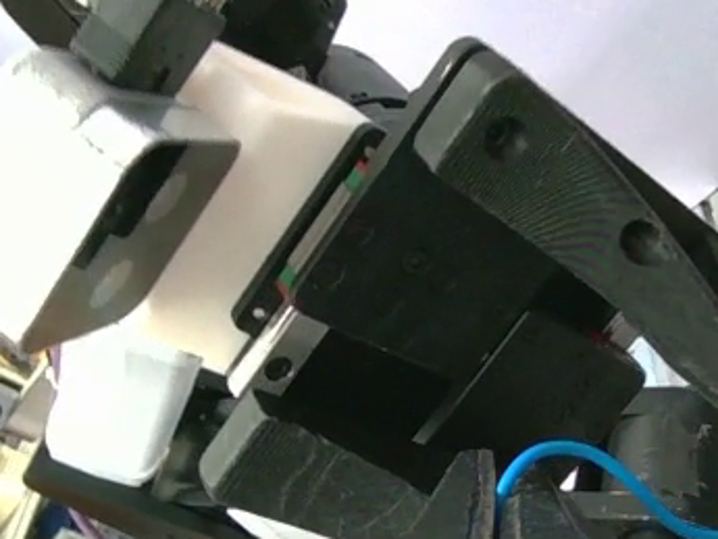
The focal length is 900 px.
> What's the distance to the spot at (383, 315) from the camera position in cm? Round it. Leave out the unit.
18
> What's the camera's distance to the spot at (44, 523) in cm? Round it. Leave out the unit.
379
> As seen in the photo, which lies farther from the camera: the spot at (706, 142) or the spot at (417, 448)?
spot at (706, 142)
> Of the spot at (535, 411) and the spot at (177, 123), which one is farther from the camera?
spot at (535, 411)
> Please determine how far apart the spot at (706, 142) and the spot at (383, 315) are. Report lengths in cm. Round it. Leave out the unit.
54
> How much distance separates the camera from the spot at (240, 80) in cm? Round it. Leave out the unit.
17
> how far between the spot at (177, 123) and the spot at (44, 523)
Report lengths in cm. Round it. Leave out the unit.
398
